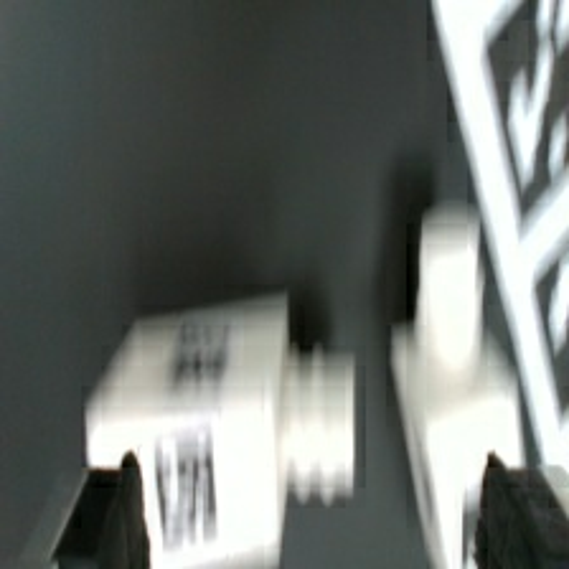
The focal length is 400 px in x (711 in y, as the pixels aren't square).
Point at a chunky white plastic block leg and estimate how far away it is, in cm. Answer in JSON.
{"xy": [217, 410], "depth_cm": 13.5}
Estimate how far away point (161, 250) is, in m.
0.16
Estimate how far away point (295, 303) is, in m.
0.17
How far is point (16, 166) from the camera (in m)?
0.15
